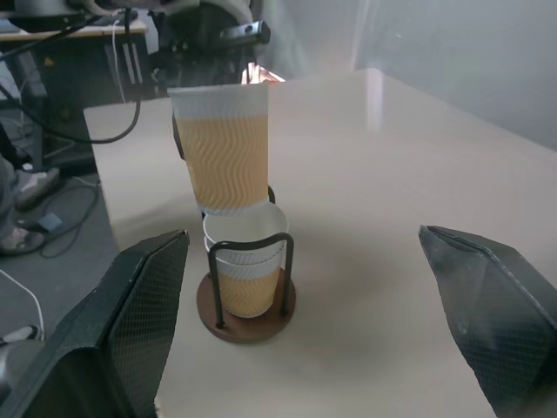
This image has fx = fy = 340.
Could you estimate how far the stacked cups near 245,262 is from the camera? 0.27m.
What's the range from the camera to point 172,42? 0.25m.
Point 228,42 — depth? 0.25m.
Depth of point 176,288 from the viewer? 0.09m.
Between point 237,327 and point 215,113, which is at greater depth? Point 237,327.
Point 526,308 vs point 266,260: is the first one farther from the camera? Yes or no? No.
